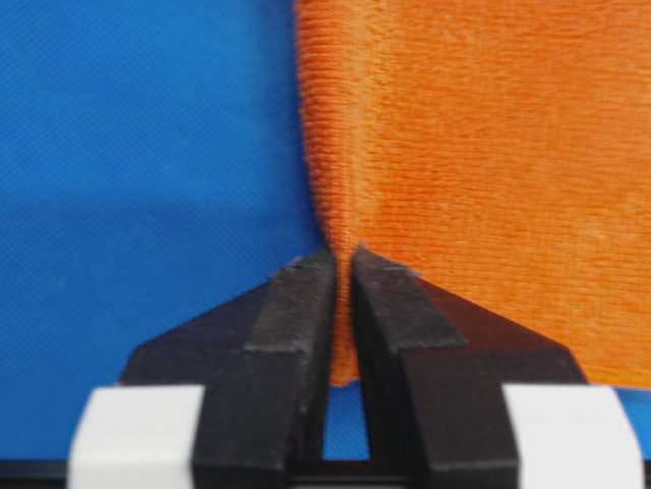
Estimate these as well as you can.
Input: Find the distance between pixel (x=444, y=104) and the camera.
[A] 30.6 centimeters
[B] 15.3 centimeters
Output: B
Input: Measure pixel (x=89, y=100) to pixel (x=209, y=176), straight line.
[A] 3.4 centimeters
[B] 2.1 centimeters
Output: A
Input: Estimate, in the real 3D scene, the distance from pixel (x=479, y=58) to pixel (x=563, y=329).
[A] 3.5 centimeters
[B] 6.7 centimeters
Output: B
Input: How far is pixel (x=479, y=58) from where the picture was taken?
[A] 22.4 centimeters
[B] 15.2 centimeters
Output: B
